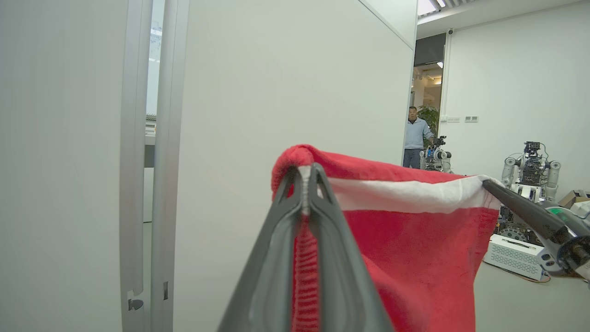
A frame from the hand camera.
Q: Please identify which of the spot at pixel 152,184 and the spot at pixel 234,47 is nearest the camera.
A: spot at pixel 152,184
Q: Identify the one closer to the camera: the spot at pixel 108,223 or the spot at pixel 209,180.
A: spot at pixel 108,223
Q: How far from the camera would you say the spot at pixel 197,27 is (cm)? Leave out the unit.
A: 39.6
Q: i need the depth for the spot at pixel 82,42
Give it in cm. Leave out the unit.
A: 29.6
Q: So how far away from us is the spot at pixel 129,82 in this picture (cm)? Leave out the unit.
A: 33.9
